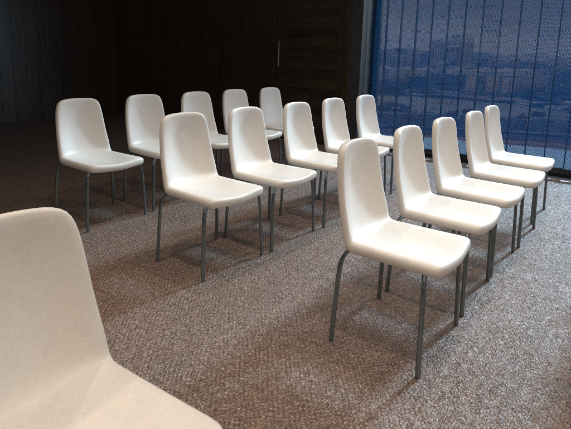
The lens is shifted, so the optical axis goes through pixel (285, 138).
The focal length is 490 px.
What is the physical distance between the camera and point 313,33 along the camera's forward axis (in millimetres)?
7009

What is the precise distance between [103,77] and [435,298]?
8445mm

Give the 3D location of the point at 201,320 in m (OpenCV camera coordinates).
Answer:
(-0.41, 0.88, 2.37)

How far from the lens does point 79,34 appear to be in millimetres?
9071

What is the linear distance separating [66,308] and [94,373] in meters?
0.18

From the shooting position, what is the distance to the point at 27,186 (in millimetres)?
4543

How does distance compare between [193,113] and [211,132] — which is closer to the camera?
[193,113]

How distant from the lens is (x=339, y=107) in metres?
4.63

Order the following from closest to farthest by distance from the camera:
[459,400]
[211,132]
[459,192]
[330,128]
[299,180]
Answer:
[459,400] < [459,192] < [299,180] < [330,128] < [211,132]

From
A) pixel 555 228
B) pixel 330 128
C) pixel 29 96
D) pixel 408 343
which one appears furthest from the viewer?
pixel 29 96

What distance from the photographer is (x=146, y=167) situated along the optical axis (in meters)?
5.40

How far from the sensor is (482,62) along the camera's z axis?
5837 millimetres

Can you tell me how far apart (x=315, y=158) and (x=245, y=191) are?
3.81ft

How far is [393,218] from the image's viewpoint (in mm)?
3975

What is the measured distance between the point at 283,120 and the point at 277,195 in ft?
3.00

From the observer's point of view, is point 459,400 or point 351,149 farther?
point 351,149

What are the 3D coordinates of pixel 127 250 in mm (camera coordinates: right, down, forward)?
(-1024, 722, 3167)

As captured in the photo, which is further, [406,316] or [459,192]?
[459,192]

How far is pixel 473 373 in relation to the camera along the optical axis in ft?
6.69

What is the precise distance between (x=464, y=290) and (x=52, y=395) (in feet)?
6.42

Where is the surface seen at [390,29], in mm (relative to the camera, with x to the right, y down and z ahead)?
(1387, -1451, 6485)

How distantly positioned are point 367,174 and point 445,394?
99cm

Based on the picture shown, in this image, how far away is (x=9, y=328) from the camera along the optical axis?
3.78 feet
